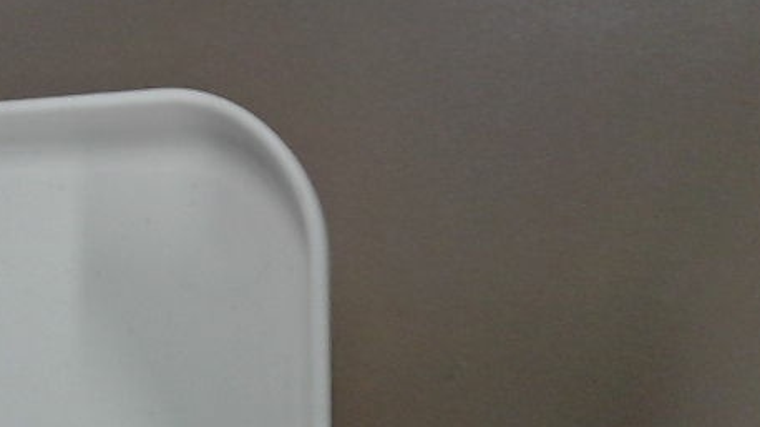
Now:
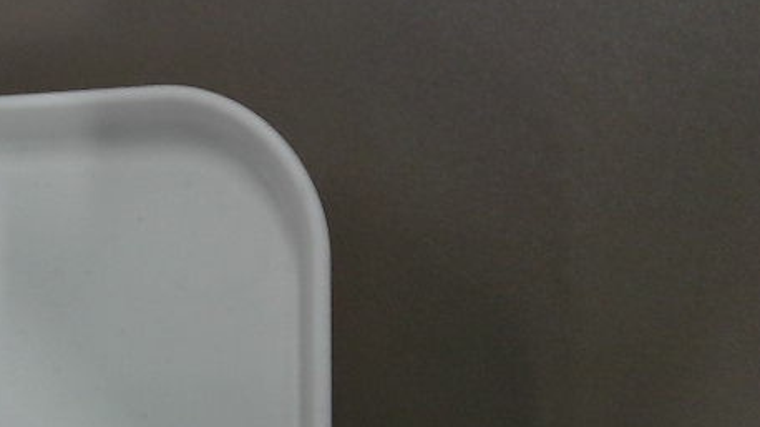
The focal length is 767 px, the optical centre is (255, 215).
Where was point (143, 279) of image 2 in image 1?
out of view
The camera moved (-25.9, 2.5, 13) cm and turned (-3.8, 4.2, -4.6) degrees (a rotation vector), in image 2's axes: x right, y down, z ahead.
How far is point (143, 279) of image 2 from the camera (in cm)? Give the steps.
In image 1: out of view, so can't triangulate
Depth ≈ 17.9 cm
